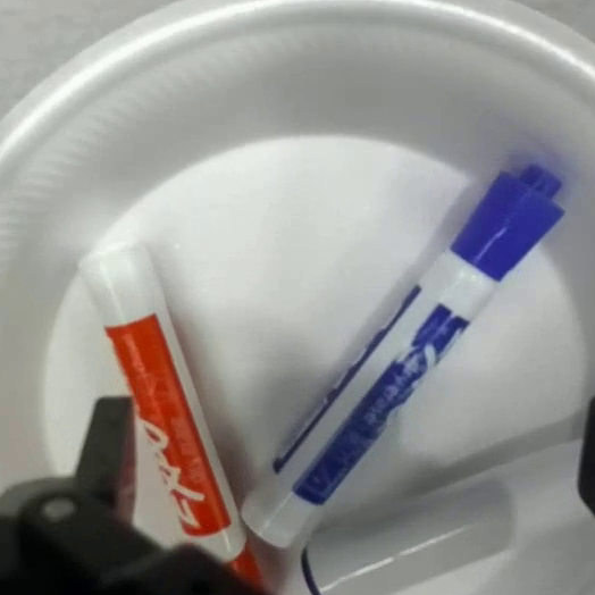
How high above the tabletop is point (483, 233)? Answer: 0.02 m.
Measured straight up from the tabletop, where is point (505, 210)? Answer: 0.02 m.
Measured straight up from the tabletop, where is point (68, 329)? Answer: 0.00 m.
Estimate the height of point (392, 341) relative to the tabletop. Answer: 0.02 m.
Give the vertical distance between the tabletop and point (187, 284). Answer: 0.00 m.
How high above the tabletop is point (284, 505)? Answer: 0.02 m.
